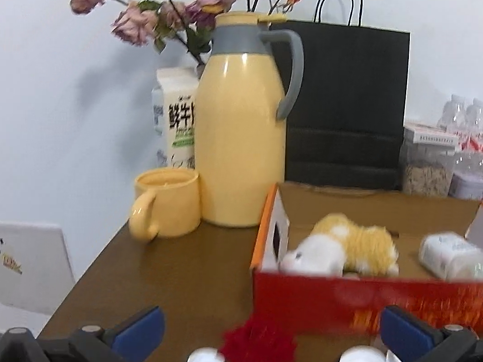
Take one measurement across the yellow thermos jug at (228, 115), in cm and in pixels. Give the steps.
True size ≈ 12.8 cm
Opposite edges: (196, 110), (285, 126)
Size in the image = √((285 - 196)² + (126 - 110)²) = 90 px
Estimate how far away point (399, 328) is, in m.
0.120
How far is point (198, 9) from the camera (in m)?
0.423
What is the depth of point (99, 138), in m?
0.714
